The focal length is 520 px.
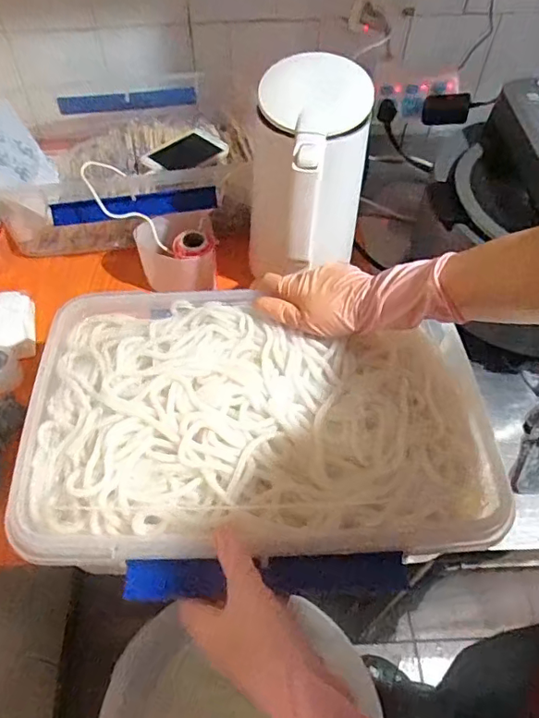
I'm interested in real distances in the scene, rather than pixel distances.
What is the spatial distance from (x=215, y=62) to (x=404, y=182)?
1.349 feet

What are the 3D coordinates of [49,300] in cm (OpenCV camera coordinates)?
(-36.4, -9.6, 84.2)

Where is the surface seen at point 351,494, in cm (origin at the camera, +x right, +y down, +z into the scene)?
(6.9, 11.5, 44.5)

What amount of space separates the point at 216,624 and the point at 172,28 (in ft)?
3.007

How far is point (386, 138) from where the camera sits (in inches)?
39.31

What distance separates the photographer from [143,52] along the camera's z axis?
893 mm

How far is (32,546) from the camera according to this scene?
15.96 inches

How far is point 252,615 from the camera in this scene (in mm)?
363

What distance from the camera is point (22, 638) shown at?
1067 mm

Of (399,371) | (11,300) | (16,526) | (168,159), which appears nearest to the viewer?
(16,526)

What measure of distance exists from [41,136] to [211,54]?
1.140 feet

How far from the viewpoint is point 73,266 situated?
2.670ft

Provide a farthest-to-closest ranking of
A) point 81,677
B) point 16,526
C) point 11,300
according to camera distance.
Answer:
point 81,677, point 11,300, point 16,526

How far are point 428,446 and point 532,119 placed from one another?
47.5 centimetres

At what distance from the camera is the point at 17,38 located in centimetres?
83.7

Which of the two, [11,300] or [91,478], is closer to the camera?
[91,478]

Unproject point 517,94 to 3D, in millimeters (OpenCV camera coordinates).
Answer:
(324, -347, 702)

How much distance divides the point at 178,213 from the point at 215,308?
10.37 inches

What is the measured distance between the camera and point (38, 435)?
0.466 m

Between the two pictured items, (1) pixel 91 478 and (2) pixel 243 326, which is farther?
(2) pixel 243 326

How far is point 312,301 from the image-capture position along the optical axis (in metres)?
0.515

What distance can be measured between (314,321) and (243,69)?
2.088ft

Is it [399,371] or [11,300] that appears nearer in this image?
[399,371]
